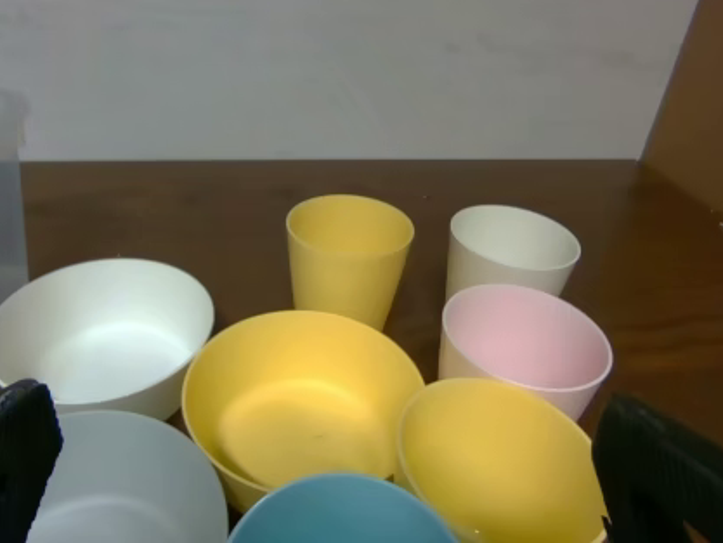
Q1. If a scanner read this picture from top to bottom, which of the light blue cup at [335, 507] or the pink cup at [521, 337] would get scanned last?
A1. the light blue cup

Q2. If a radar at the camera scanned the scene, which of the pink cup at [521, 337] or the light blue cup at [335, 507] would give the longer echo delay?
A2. the pink cup

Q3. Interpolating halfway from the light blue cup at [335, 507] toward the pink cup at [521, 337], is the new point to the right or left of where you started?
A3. right

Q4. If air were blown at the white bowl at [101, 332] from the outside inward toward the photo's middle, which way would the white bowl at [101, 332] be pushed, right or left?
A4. right

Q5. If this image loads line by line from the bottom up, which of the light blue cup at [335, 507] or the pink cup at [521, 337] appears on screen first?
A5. the light blue cup

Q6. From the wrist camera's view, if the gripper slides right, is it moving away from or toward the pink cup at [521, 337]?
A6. toward

